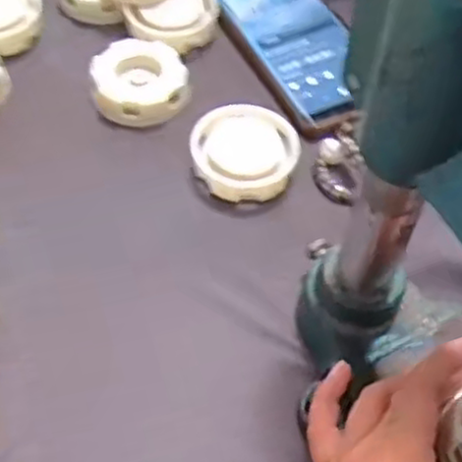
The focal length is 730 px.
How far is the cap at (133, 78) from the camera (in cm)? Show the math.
Edge pixels: (91, 83), (189, 83)
Physical span ≈ 6.5 cm
Span in pixels = 189 - 91 = 98 px
Distance = focal length * physical span / span in pixels = 730 * 6.5 / 98 = 48.4 cm
